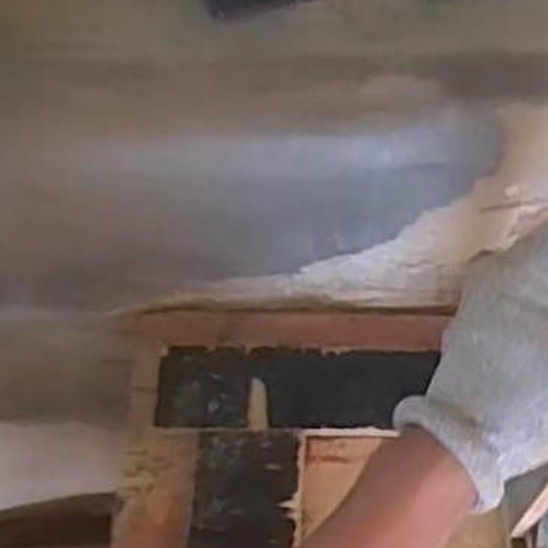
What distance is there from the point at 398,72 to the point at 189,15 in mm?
126

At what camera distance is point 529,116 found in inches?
24.11

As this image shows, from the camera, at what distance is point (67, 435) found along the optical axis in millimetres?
1100

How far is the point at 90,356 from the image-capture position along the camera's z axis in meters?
0.928

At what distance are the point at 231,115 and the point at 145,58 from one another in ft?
0.201

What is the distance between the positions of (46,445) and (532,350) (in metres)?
0.808

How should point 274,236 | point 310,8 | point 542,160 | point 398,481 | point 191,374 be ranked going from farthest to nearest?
point 191,374, point 274,236, point 542,160, point 310,8, point 398,481

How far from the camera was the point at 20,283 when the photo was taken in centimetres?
80.0

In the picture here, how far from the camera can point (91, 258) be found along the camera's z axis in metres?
0.782

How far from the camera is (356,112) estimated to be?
62.0 centimetres

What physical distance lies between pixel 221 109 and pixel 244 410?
0.287 metres

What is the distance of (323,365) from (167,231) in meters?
0.176

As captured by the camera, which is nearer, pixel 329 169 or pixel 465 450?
pixel 465 450

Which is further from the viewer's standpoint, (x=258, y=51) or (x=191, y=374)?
(x=191, y=374)

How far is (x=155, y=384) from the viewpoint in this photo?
0.829 m

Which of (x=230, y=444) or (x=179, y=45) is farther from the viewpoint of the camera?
(x=230, y=444)

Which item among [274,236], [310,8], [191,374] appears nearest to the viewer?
[310,8]

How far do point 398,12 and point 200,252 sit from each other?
0.908ft

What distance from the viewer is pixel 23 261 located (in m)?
0.778

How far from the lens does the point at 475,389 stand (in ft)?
1.350

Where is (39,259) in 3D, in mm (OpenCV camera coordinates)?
(-176, -11, 780)

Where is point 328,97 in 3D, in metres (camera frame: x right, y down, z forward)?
(0.034, -0.109, 0.608)

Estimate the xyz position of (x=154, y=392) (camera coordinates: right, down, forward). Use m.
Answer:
(-0.096, 0.097, 0.825)
